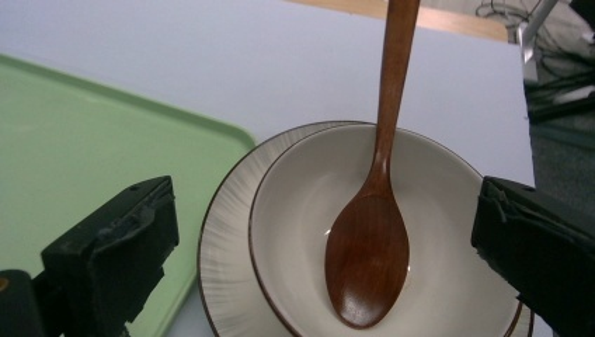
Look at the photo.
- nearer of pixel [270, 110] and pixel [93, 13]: pixel [270, 110]
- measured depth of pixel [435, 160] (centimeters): 15
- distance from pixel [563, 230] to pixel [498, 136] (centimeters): 23
